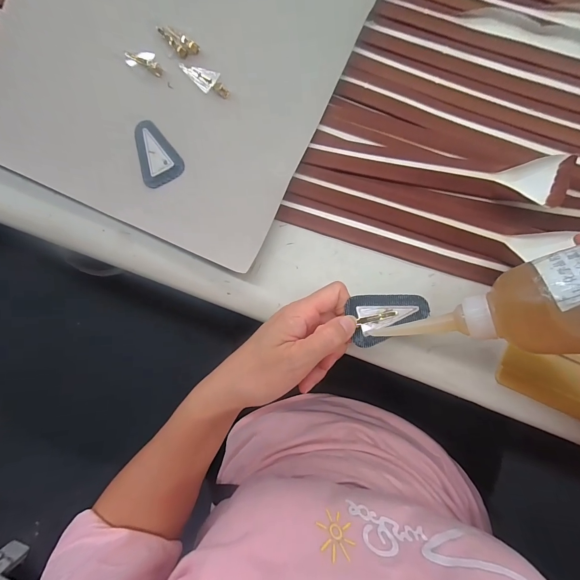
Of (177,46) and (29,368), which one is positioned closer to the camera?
(177,46)

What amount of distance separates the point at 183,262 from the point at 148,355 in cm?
140.1

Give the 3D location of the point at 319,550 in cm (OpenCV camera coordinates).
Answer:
(1.9, 16.9, 19.8)

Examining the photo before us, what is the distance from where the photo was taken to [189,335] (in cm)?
165.8

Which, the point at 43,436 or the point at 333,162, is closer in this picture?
the point at 333,162

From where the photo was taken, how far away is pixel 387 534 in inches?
8.94

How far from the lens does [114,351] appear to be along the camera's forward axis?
1.413m

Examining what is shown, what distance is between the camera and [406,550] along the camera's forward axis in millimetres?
218

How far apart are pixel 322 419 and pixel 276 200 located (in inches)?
10.57

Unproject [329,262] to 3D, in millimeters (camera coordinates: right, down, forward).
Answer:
(38, -26, 289)

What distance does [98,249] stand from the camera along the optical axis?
31.0cm

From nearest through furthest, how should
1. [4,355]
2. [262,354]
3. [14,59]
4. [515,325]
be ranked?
1. [515,325]
2. [262,354]
3. [14,59]
4. [4,355]

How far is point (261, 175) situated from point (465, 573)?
33.8 centimetres

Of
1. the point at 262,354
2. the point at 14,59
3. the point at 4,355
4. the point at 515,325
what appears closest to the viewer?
the point at 515,325

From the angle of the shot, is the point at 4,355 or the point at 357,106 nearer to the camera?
the point at 357,106

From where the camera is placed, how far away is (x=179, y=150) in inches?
11.81

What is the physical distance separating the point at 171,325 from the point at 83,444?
23.98 inches

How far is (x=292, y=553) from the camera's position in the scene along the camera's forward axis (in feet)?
0.636

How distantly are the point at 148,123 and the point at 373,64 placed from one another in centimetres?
22.7

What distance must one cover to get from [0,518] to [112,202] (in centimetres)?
145.8

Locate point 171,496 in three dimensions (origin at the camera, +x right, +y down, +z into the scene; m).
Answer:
(-0.102, 0.178, 0.263)

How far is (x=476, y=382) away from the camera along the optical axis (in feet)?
0.875

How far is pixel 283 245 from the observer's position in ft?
0.965
